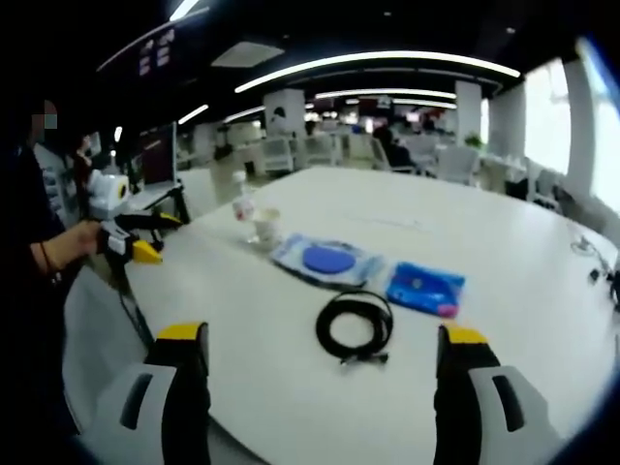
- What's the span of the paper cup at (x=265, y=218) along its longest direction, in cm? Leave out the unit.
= 9.5
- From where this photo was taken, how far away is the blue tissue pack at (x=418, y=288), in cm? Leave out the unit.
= 31.5
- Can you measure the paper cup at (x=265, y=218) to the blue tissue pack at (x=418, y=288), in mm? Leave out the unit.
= 355
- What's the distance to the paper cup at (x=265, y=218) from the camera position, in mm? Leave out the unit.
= 466
